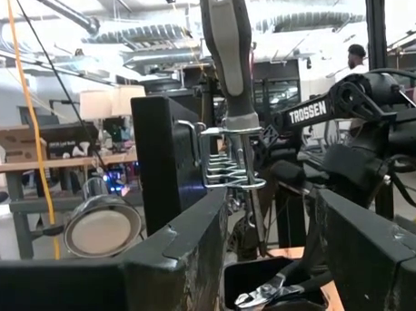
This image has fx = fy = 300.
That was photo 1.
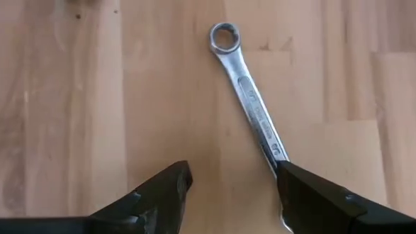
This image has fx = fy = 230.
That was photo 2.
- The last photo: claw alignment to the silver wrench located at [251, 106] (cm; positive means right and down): 0.8, -3.0
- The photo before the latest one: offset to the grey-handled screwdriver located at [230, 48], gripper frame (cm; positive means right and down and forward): -2.4, -5.3, 10.9
